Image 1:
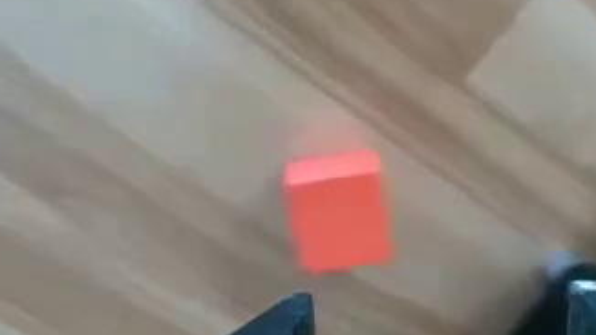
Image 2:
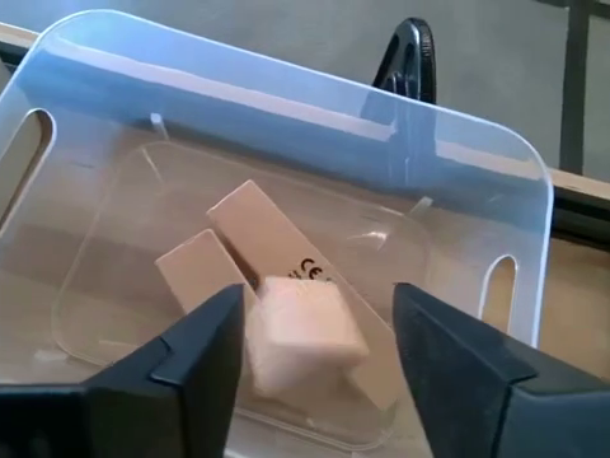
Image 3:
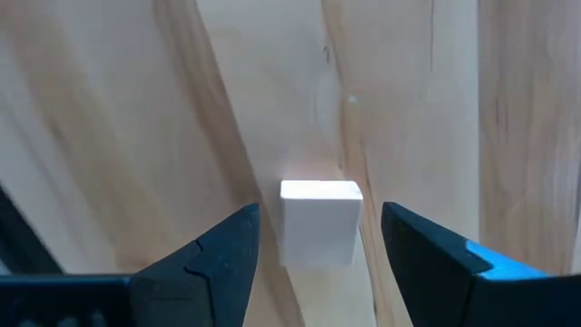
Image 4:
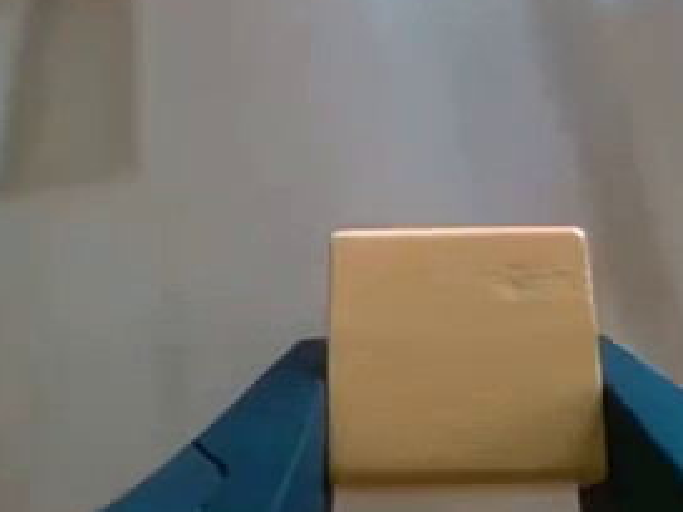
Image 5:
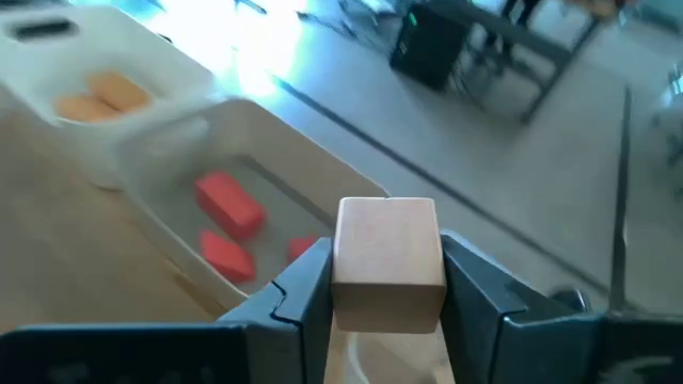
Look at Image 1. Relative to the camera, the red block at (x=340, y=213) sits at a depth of 180 millimeters.
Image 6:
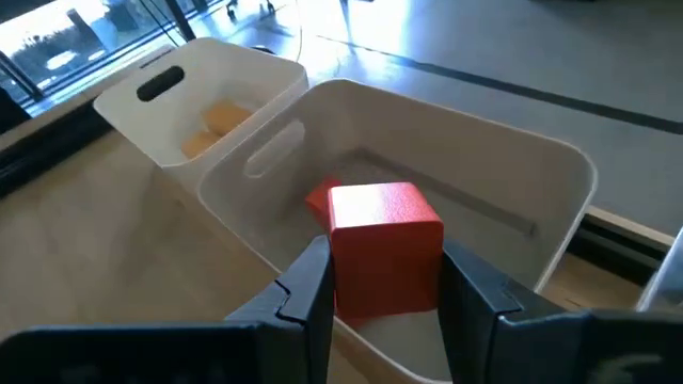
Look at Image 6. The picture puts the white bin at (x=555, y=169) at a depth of 183 millimeters.
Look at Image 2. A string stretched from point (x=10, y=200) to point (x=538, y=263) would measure 207 millimeters.
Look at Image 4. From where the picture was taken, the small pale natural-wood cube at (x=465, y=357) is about 90 millimeters away.
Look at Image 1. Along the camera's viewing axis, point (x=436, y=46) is 201 millimeters out.
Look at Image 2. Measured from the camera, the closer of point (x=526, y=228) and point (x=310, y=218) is point (x=526, y=228).
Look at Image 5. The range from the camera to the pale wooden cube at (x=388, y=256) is 93 millimeters.
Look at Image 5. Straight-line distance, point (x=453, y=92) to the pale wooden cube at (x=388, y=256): 3031 millimeters.
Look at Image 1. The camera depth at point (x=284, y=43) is 203 millimeters.
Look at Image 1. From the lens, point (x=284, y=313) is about 96 millimeters away.
